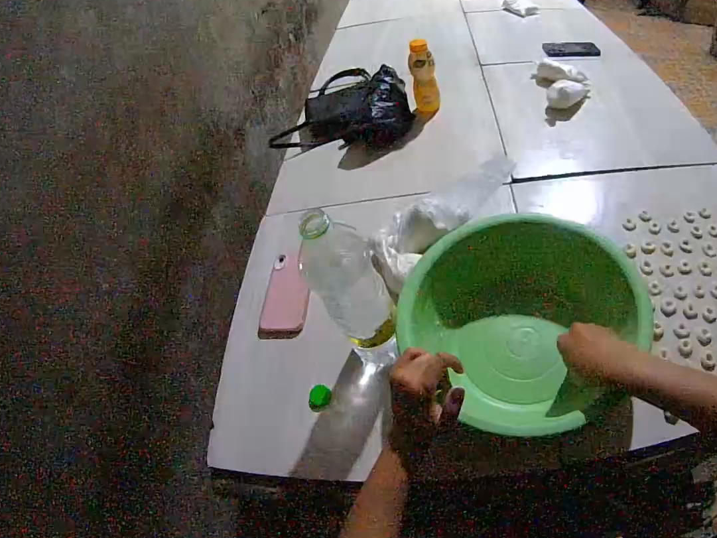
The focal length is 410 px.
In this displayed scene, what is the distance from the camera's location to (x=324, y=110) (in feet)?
3.03

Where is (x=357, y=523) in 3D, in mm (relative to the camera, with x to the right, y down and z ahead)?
(-16, 296, 411)

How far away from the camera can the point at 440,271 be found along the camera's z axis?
51.5cm

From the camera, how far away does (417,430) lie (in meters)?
0.39

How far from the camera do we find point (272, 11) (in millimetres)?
1591

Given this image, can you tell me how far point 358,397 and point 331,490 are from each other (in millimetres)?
144

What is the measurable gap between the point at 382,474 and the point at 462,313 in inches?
9.06

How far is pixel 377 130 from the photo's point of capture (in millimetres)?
809

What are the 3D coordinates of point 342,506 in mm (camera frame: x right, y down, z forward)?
(-32, 276, 421)

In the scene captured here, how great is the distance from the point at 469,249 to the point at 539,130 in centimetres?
41.6

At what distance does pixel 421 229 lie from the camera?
0.61m

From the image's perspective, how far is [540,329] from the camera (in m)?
0.53

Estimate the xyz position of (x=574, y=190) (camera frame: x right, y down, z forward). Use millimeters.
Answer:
(378, -138, 638)

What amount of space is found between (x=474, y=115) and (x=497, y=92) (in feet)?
0.39

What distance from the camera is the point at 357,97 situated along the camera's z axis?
86.7cm

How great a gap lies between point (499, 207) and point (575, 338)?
319mm

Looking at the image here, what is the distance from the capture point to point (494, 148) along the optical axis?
0.73 meters
